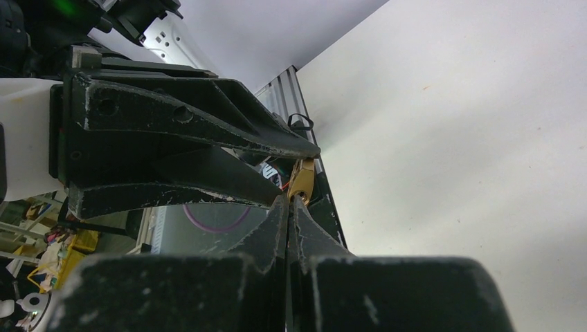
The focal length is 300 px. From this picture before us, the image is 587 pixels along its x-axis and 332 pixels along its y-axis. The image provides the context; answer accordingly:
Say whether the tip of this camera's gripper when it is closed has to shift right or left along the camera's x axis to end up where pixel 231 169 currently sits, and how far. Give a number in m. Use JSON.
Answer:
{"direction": "left", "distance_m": 0.037}

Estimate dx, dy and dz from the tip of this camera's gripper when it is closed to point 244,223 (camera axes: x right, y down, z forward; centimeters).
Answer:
(-8.9, 9.1, 42.2)

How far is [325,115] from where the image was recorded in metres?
0.58

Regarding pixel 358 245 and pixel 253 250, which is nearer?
pixel 253 250

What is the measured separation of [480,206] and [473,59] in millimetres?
230

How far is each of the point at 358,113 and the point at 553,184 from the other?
0.965 feet

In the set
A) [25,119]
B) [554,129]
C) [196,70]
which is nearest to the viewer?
[25,119]

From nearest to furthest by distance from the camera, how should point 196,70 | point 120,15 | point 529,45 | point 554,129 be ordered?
1. point 196,70
2. point 554,129
3. point 529,45
4. point 120,15

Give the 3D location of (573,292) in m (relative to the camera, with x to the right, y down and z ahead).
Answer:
(0.247, 0.110, 0.261)

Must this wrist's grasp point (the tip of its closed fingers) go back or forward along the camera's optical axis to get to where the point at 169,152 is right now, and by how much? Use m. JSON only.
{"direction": "forward", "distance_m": 0.028}

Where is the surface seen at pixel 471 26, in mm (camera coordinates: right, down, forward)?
(282, -221, 466)

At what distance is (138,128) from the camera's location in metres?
0.14

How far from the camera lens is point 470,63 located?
0.44 metres

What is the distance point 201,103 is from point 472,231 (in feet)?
1.04

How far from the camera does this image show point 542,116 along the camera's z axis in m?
0.34

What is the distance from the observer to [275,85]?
756 millimetres

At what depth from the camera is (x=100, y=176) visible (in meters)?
0.15

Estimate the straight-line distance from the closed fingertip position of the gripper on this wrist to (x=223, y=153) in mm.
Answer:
73

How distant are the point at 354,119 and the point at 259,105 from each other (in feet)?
1.19

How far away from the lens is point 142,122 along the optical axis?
0.14m

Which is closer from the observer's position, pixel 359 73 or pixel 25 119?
pixel 25 119

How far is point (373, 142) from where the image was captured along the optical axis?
480 millimetres

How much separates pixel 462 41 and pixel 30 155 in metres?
0.54

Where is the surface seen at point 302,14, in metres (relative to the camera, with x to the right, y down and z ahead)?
(0.024, -0.342, 0.666)

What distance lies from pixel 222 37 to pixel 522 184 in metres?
0.63

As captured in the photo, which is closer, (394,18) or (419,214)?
(419,214)

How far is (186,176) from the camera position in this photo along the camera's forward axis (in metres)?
0.17
